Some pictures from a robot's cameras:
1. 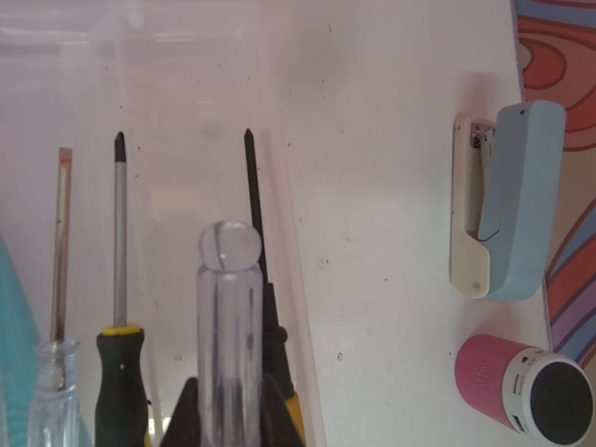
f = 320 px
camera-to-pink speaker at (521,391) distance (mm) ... 276
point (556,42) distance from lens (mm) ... 420
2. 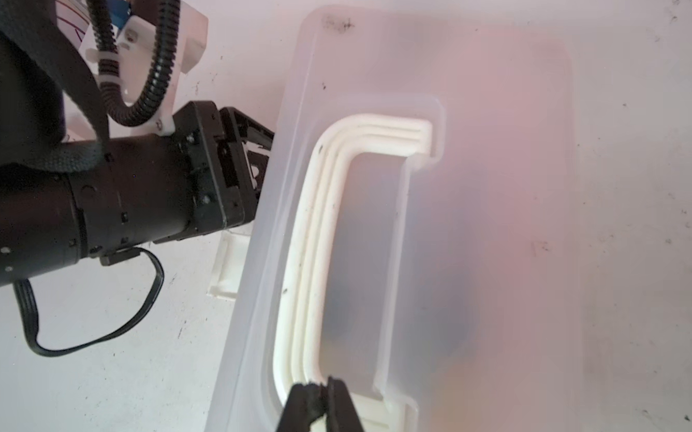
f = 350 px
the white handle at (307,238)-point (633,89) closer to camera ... white handle at (307,238)
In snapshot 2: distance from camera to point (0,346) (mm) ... 409
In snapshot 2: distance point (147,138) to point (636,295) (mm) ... 321
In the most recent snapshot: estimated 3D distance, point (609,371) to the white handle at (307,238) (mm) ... 231
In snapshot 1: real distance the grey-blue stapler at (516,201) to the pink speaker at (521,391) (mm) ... 128
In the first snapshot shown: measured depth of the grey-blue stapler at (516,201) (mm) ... 287
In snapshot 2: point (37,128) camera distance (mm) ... 113
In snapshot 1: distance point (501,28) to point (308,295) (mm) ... 327
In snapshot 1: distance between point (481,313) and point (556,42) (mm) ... 297
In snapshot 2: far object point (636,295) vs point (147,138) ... point (636,295)
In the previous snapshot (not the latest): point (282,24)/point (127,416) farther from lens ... point (282,24)
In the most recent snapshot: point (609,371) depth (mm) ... 244
